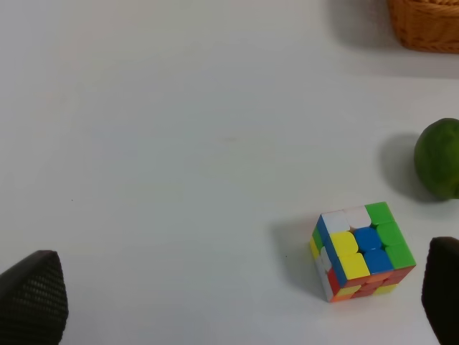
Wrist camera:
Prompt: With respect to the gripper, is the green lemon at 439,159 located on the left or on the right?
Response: I'm going with right.

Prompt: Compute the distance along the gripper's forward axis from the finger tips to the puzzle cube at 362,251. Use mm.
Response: Roughly 134 mm ahead of the tips.

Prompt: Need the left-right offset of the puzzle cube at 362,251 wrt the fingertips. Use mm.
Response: From here, 80 mm to the right.

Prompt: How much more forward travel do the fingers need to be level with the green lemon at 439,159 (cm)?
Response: Something like 20.1 cm.

